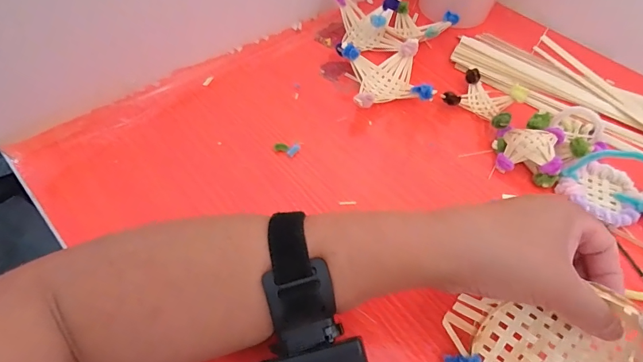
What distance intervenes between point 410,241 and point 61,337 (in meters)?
0.182

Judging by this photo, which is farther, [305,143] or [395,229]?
[305,143]

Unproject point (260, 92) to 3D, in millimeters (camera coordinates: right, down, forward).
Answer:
(-66, -95, 409)

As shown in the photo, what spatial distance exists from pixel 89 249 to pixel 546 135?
0.370 m

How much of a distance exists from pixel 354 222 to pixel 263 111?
0.221 meters

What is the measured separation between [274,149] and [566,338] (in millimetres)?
267

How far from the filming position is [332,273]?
0.204m

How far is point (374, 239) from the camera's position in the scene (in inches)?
8.04

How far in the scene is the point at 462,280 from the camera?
0.203 m

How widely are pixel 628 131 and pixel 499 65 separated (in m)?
0.148

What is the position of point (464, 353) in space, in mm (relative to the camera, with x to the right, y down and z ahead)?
(94, 113, 248)

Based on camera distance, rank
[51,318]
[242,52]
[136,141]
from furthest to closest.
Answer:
[242,52] → [136,141] → [51,318]

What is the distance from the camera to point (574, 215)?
0.217m

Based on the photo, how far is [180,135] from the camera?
0.367m

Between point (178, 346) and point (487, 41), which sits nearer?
point (178, 346)

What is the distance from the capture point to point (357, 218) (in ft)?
0.690

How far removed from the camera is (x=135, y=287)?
0.636 ft

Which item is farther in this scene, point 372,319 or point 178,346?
point 372,319

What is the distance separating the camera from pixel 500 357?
9.89 inches

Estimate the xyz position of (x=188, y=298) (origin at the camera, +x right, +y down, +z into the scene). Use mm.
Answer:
(-69, 61, 196)

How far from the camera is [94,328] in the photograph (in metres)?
0.187

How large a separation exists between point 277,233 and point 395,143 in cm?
19.7

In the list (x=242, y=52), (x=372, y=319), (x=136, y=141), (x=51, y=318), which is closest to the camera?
(x=51, y=318)
